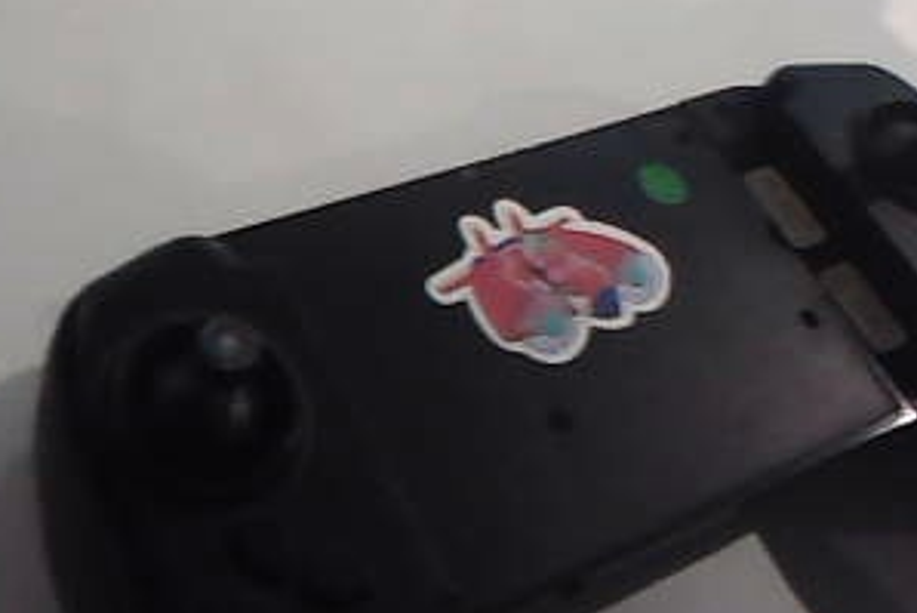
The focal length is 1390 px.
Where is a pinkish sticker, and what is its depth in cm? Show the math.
Pixel: (552, 278)
Edges: (461, 238), (629, 322)
Apparent size = sqrt((629 - 461)^2 + (322 - 238)^2) = 188 px
Real size ≈ 3.6 cm
Distance from the camera = focal length * real size / apparent size = 1390 * 3.6 / 188 = 26.6 cm
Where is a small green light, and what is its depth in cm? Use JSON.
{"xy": [660, 180], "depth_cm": 29.1}
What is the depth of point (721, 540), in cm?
27.8
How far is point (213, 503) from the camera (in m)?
0.208
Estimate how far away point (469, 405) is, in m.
0.241
